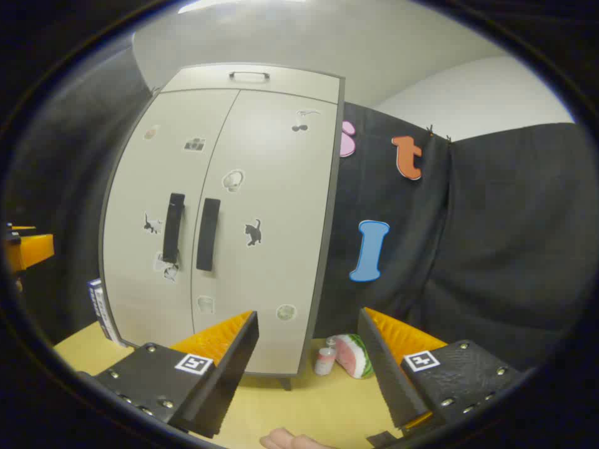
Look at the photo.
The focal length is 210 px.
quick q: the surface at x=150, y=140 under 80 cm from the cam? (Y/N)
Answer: Y.
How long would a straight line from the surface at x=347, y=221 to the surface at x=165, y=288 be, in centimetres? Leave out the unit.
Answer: 84.0
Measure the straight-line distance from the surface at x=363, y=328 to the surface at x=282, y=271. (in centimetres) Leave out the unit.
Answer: 28.8
